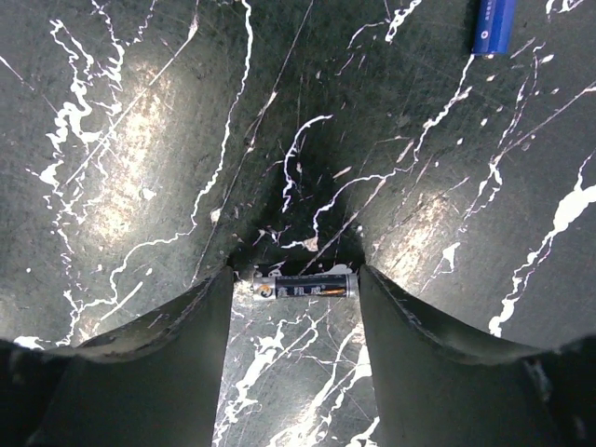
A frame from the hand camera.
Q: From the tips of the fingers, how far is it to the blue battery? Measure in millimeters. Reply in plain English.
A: The blue battery sits 111 millimetres from the gripper's fingertips.
